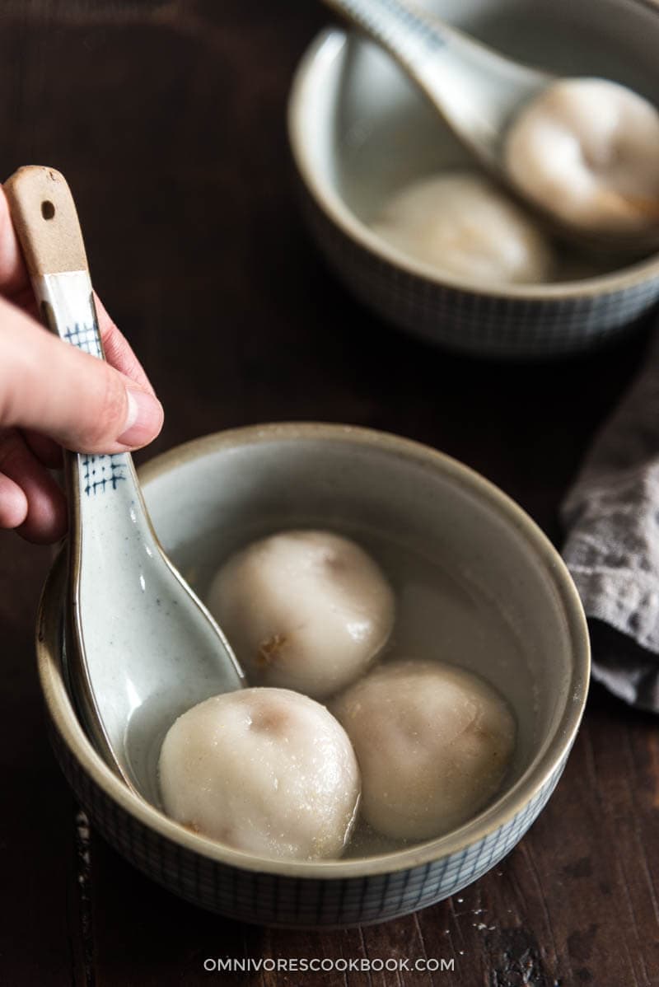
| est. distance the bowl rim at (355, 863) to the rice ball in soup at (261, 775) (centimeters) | 3.7 |
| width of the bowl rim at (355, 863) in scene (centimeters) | 10.7 |
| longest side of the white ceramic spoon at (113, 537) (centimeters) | 13.6 |
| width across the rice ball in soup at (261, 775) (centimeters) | 4.1 |
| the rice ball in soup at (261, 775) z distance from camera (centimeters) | 35.0 |
